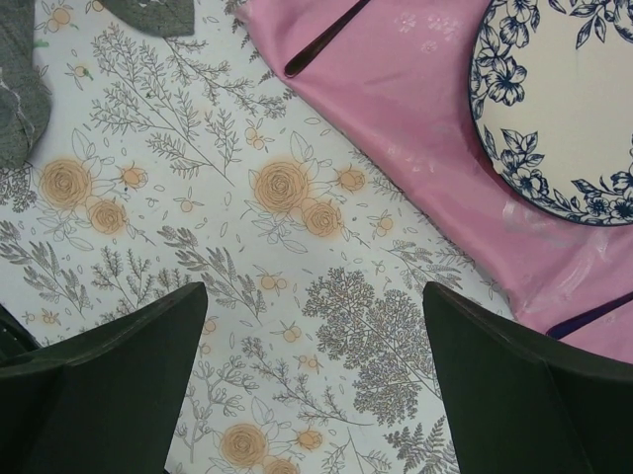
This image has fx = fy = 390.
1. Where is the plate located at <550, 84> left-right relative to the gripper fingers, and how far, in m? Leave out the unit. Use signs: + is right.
0.181
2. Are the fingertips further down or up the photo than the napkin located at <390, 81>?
down
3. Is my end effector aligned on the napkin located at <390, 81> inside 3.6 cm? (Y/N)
N
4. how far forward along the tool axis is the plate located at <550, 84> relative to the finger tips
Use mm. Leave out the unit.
204
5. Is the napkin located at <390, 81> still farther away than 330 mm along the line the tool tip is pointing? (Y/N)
N
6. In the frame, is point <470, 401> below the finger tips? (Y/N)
Y
